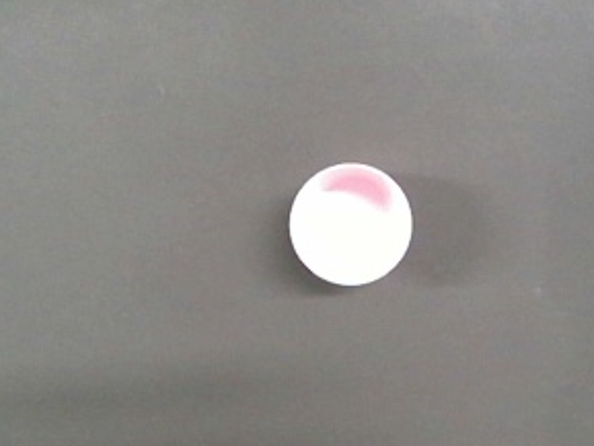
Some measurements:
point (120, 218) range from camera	59.7 centimeters.
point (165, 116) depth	58.5 centimeters.
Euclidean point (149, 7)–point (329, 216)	19.5 centimeters.
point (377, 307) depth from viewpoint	58.8 centimeters.
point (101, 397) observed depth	61.6 centimeters.
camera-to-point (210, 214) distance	59.1 centimeters.
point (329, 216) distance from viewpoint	56.2 centimeters.
